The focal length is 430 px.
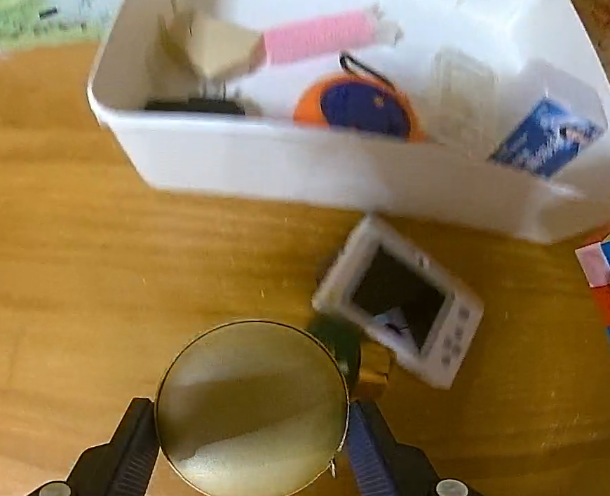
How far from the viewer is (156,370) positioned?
211mm

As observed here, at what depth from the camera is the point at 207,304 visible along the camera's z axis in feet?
0.745

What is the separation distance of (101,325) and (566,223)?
0.281 metres

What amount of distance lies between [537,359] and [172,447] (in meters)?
0.248

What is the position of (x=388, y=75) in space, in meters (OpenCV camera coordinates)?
(0.064, -0.128, 0.298)

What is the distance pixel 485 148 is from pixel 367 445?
0.851ft

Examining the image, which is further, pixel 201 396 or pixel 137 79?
pixel 137 79

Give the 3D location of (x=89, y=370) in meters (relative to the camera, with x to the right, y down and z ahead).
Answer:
(-0.116, 0.065, 0.204)

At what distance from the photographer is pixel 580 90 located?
21.7cm

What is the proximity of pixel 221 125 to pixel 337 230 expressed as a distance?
0.110 m

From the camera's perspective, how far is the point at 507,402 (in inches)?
9.50

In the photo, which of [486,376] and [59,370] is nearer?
[59,370]

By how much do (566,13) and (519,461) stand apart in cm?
33.5

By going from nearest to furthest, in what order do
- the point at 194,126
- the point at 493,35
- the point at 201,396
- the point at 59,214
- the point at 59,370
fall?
1. the point at 201,396
2. the point at 194,126
3. the point at 59,370
4. the point at 59,214
5. the point at 493,35

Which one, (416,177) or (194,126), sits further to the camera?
(416,177)

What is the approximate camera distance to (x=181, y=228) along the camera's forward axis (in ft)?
0.779

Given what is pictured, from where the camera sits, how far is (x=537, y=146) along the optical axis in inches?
9.66

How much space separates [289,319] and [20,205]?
18.0 centimetres

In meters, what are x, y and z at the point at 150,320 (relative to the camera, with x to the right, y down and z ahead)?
(-0.083, 0.039, 0.219)

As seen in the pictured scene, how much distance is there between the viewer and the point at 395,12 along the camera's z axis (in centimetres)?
32.5

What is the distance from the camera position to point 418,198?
0.231m

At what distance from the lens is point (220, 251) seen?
23.7cm

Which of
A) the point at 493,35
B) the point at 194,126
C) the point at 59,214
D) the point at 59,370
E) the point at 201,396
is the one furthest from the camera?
the point at 493,35
